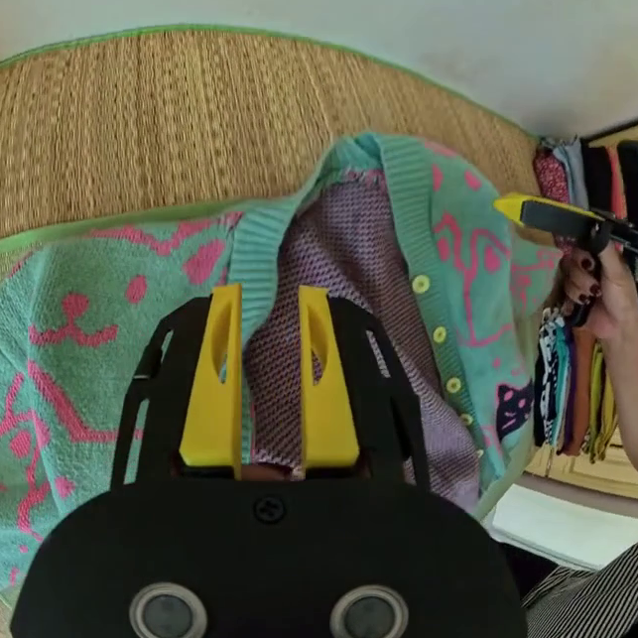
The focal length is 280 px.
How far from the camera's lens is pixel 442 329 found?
330 mm

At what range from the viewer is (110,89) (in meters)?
0.15

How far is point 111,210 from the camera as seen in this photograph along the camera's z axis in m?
0.17

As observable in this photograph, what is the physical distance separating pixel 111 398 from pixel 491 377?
1.389ft

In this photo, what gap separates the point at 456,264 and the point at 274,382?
0.801 feet

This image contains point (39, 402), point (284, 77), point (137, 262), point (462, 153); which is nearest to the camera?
point (39, 402)

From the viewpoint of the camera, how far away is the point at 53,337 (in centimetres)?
11.8

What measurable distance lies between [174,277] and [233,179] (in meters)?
0.11

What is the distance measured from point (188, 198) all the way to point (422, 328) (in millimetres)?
280

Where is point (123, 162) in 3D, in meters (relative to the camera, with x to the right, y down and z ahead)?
(-0.159, -0.131, 0.171)

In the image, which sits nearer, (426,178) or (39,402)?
(39,402)

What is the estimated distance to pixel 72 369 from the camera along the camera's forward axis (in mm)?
127

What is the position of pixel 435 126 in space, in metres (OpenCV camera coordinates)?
(0.206, -0.310, 0.382)

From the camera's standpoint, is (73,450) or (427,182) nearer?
(73,450)

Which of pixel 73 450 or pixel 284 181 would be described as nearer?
pixel 73 450

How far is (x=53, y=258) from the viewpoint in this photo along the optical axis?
0.404 ft

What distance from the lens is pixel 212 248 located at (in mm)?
193

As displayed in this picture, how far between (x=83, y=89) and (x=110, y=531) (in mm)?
325

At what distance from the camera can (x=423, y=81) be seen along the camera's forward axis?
37.8 cm

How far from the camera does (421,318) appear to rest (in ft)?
1.05

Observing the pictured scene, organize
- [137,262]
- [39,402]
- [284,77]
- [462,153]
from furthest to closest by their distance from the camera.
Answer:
[462,153]
[284,77]
[137,262]
[39,402]

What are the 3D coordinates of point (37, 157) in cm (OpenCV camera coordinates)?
(-23.0, -13.5, 12.7)

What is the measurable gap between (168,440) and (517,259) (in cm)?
59.2
